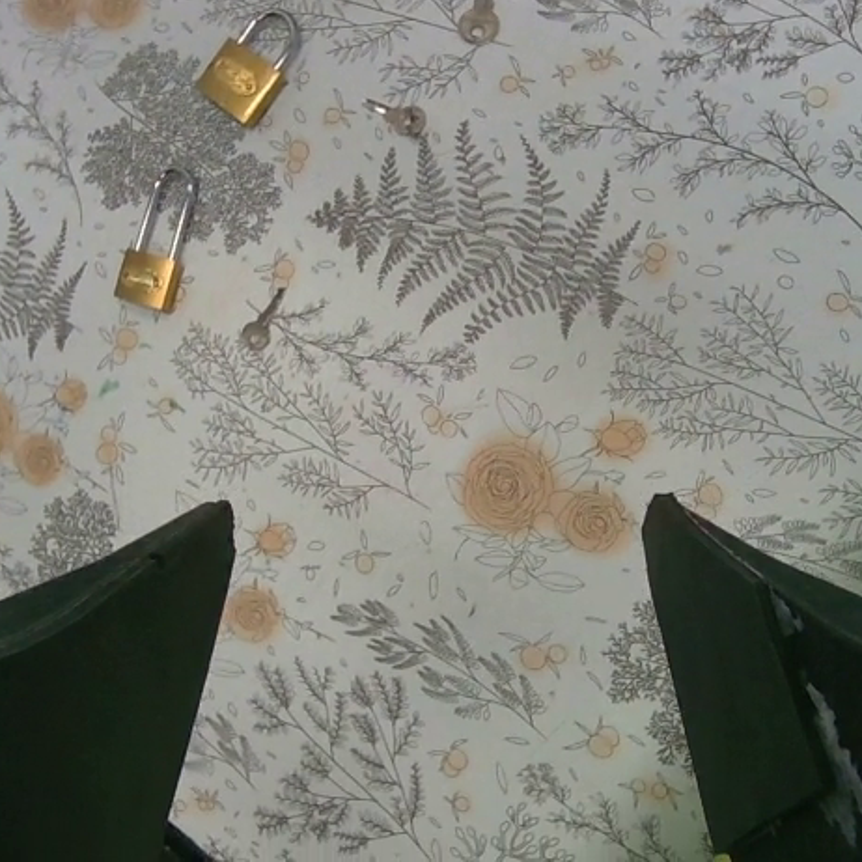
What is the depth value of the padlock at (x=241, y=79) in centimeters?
about 36.2 centimeters
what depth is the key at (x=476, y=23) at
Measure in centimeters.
about 34.7 centimeters
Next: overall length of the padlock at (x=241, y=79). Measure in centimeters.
about 6.0 centimeters
